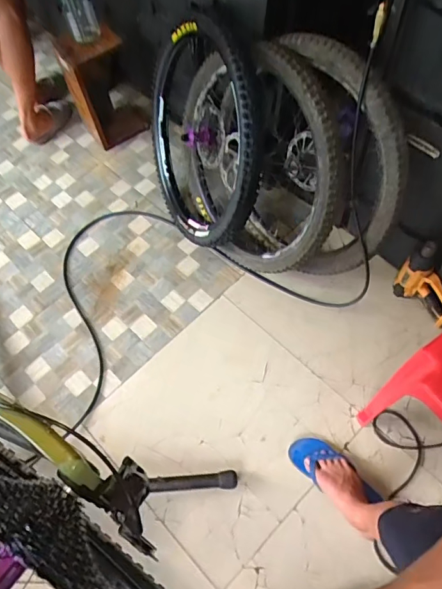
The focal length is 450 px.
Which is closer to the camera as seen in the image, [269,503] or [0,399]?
[0,399]

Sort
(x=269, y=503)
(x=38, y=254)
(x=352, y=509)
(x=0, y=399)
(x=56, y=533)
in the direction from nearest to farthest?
(x=56, y=533) → (x=0, y=399) → (x=352, y=509) → (x=269, y=503) → (x=38, y=254)

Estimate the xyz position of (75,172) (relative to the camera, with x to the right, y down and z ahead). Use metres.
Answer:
(-0.605, -0.506, 1.869)

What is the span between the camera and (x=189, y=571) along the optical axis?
3.730ft

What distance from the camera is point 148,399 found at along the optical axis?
1365 millimetres

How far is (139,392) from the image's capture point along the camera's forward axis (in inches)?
54.00

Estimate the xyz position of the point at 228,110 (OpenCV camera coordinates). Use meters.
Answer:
(0.024, -0.573, 1.400)

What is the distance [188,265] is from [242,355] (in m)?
0.37

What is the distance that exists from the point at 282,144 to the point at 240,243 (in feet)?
1.11

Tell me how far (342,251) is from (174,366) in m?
0.62

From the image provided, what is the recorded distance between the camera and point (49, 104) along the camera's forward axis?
76.95 inches

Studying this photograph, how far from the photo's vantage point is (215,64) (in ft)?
4.36

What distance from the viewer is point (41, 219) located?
173.2cm

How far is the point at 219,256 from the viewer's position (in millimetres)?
1554

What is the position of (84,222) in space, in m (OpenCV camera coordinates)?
(-0.520, -0.273, 1.716)

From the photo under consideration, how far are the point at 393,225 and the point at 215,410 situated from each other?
73.4 cm

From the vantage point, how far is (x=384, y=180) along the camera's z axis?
1112 mm

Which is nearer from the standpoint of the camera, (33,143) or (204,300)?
(204,300)

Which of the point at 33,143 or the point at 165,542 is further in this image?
the point at 33,143

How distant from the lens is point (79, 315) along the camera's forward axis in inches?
59.65

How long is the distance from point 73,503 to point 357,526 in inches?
36.67

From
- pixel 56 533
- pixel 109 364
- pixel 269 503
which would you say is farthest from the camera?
pixel 109 364

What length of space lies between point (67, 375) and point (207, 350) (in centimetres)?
44.3
